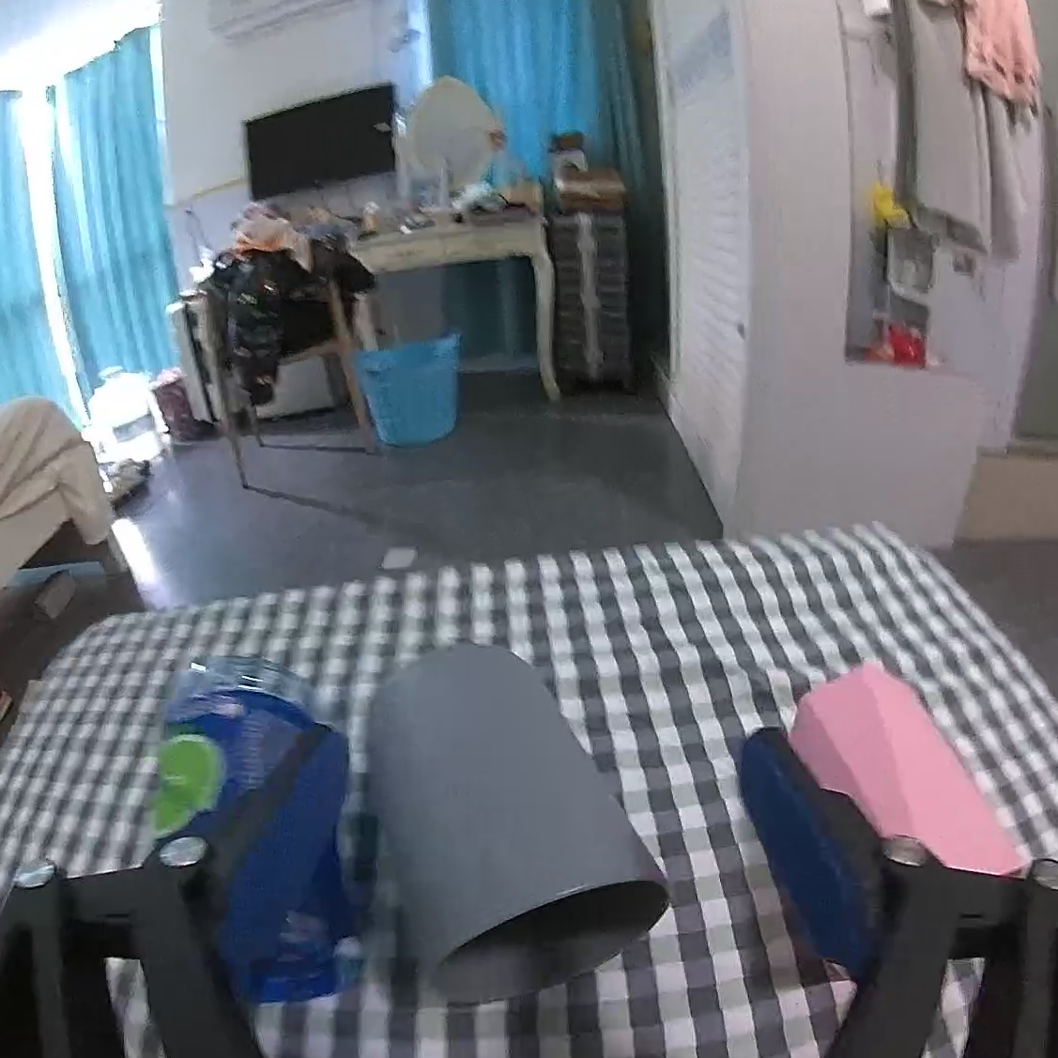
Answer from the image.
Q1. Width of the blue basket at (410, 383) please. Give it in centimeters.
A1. 29.6

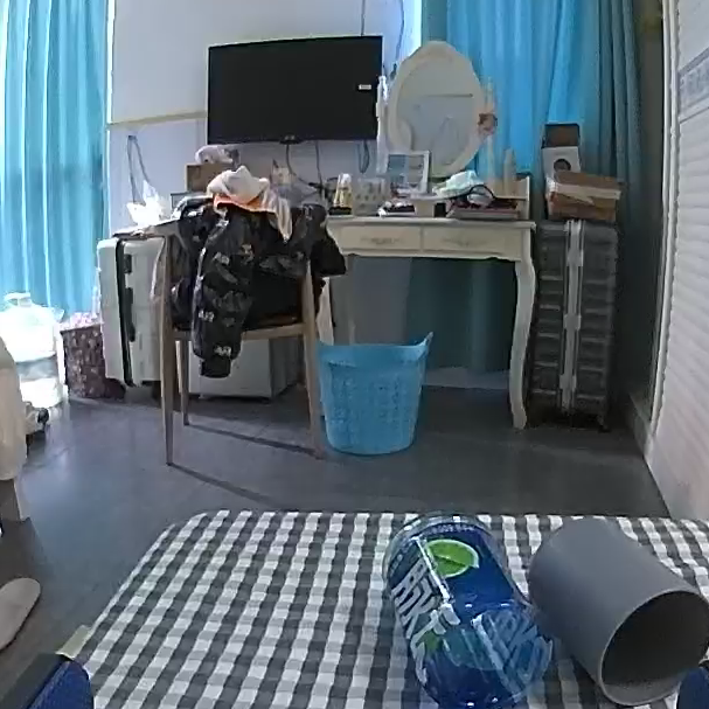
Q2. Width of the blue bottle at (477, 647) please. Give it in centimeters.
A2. 5.8

